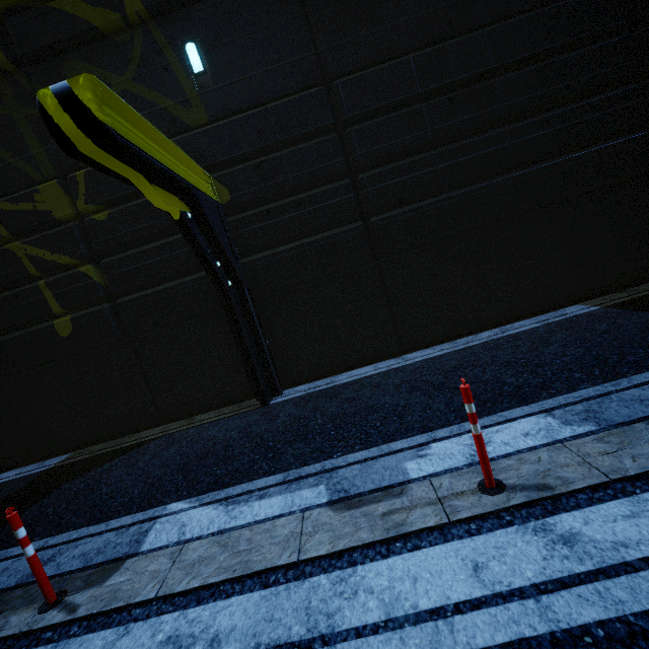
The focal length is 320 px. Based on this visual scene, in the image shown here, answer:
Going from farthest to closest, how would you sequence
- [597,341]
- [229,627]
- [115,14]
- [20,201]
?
1. [20,201]
2. [115,14]
3. [597,341]
4. [229,627]

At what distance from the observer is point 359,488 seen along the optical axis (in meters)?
3.33

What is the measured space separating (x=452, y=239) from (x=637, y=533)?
608cm

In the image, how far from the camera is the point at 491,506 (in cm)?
255

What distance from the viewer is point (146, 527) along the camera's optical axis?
375cm

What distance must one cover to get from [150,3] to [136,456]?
8928 mm

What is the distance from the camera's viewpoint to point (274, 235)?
23.0ft

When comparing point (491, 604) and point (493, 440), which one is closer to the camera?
point (491, 604)

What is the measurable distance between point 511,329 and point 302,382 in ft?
15.4

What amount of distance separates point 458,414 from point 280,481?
235 centimetres

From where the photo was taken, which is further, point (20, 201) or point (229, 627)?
point (20, 201)

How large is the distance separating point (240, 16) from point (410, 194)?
5016mm

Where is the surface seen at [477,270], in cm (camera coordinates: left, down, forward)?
(-340, -121, 722)

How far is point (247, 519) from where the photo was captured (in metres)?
3.38

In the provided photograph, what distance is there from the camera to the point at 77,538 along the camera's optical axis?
13.0 feet

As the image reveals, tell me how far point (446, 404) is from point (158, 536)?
12.5 feet

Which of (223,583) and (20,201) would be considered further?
(20,201)

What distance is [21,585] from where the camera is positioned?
3.46m

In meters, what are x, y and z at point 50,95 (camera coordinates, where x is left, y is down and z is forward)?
(2.83, -2.36, 3.35)

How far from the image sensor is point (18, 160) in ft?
23.4

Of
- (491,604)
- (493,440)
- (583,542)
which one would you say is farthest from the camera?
(493,440)

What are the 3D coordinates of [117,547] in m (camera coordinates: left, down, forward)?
(2.29, 2.46, 3.58)

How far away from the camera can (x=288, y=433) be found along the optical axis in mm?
5102
